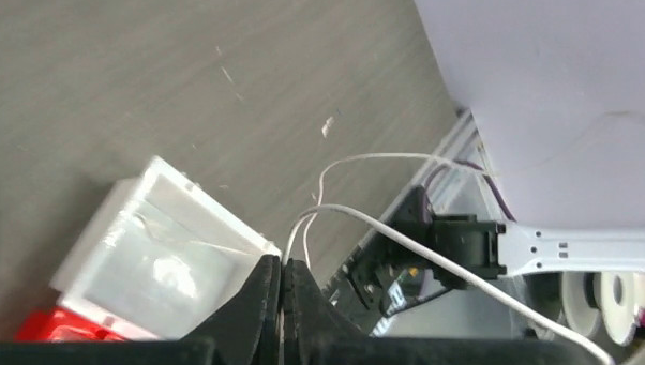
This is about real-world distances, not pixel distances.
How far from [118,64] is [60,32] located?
50mm

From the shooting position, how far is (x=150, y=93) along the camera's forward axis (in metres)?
0.410

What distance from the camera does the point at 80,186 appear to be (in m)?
0.362

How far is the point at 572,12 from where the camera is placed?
65.6 cm

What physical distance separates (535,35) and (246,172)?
0.484 meters

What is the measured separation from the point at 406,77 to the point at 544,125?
0.816ft

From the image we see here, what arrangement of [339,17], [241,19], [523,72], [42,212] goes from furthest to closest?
[523,72] > [339,17] > [241,19] > [42,212]

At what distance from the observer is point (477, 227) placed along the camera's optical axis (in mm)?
539

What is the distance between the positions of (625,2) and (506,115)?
0.222 meters

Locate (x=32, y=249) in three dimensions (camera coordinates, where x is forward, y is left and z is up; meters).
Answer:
(0.333, 0.221, -0.051)

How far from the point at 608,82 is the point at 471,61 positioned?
0.191 meters

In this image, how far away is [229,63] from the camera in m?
0.475

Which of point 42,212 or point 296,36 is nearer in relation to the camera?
point 42,212

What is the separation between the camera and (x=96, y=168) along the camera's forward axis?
0.372 m

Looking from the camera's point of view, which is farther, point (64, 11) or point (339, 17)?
point (339, 17)

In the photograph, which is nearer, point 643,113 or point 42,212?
point 42,212

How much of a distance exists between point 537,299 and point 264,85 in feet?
2.505

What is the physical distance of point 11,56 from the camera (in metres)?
0.332

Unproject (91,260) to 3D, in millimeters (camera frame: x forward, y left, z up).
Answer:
(292, 153, -52)

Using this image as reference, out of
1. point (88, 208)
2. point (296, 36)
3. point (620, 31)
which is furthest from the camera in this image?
point (620, 31)

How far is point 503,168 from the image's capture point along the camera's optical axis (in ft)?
2.808

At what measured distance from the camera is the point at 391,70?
67.2 cm

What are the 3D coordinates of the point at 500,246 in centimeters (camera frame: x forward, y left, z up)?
(53.2, -19.9, -7.3)
